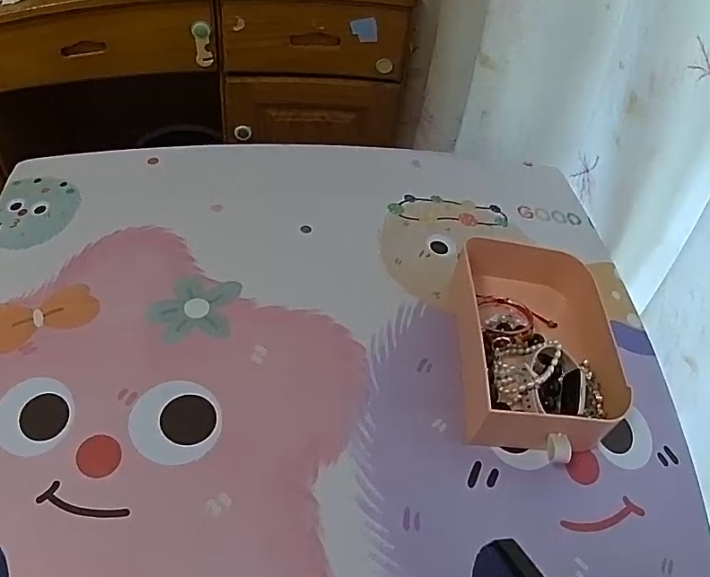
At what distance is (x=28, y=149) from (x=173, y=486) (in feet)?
3.508

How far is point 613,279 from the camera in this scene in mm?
552

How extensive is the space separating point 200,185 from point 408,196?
0.711ft

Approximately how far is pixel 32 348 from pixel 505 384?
381mm

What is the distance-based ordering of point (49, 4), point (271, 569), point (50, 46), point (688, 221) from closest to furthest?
point (271, 569)
point (688, 221)
point (49, 4)
point (50, 46)

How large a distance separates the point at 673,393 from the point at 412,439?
27.7cm

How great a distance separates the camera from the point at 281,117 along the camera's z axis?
3.406 ft

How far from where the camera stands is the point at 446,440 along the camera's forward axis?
15.60 inches

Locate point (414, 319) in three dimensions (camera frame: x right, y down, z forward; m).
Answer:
(0.050, 0.025, 0.469)

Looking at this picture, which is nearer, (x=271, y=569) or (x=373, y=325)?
(x=271, y=569)

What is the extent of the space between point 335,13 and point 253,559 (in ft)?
2.875

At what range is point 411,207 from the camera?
22.43 inches

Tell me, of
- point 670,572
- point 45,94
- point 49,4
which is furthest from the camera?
point 45,94

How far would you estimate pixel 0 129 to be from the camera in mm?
965

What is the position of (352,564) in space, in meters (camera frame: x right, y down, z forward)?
(0.004, 0.175, 0.324)

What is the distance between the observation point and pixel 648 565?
34.9cm

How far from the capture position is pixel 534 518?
36.4 cm

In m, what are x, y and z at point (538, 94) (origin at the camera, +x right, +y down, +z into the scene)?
(0.245, -0.255, 0.664)

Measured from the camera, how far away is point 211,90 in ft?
3.330

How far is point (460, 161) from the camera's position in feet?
2.119

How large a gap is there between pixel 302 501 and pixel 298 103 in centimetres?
83.9

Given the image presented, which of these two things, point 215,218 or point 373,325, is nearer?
point 373,325

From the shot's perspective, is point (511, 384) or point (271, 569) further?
point (511, 384)
